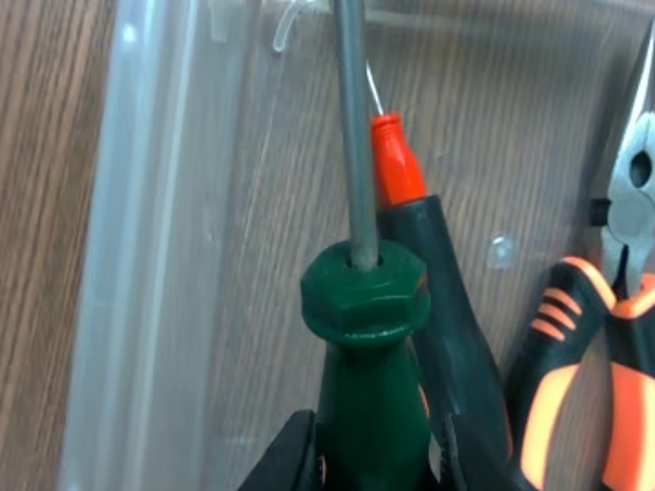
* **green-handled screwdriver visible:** Yes.
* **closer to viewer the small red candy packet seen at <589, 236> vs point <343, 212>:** Not in frame.
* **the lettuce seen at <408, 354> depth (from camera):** Not visible.
